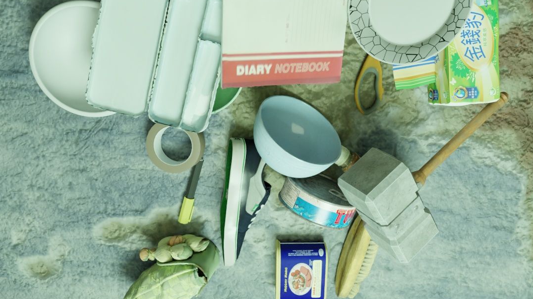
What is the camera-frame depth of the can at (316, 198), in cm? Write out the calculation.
Edges: (283, 182), (354, 214)
True span across the view ≈ 13.0 cm
Span in the image = √((354 − 283)² + (214 − 182)²) = 78 px
Focal length ≈ 450 px
Distance from the camera = focal length × true span / span in the image = 450 × 13.0 / 78 = 75.0 cm
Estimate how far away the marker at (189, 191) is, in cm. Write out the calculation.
Edges: (199, 161), (184, 224)
True span across the view ≈ 11.5 cm
Span in the image = √((199 − 184)² + (224 − 161)²) = 65 px
Distance from the camera = focal length × true span / span in the image = 450 × 11.5 / 65 = 79.6 cm
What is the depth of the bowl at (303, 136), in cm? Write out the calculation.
Edges: (253, 137), (339, 137)
True span across the view ≈ 13.9 cm
Span in the image = 339 − 253 = 86 px
Distance from the camera = focal length × true span / span in the image = 450 × 13.9 / 86 = 72.7 cm
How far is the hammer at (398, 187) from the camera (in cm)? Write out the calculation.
Edges: (367, 231), (506, 92)
True span across the view ≈ 31.0 cm
Span in the image = √((506 − 367)² + (231 − 92)²) = 197 px
Distance from the camera = focal length × true span / span in the image = 450 × 31.0 / 197 = 70.8 cm
